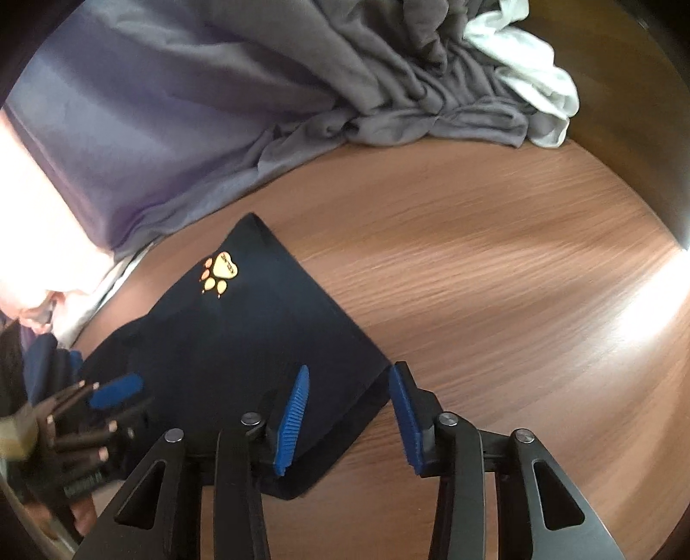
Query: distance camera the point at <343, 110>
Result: Around 302 millimetres.
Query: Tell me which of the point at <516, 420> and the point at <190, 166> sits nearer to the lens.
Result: The point at <516, 420>.
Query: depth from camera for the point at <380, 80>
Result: Around 231 millimetres.
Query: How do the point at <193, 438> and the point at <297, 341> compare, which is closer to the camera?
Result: The point at <193, 438>.
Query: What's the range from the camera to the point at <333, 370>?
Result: Around 172 millimetres.
